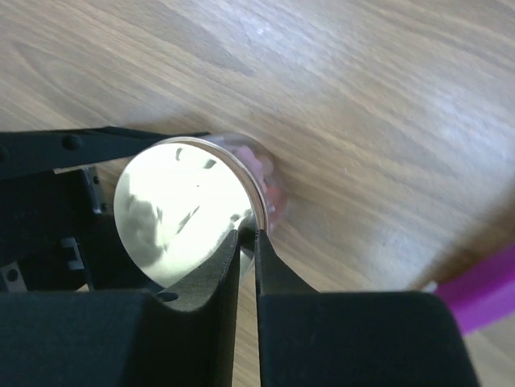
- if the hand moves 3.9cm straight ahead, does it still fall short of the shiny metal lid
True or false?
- False.
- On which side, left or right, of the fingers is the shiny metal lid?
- Left.
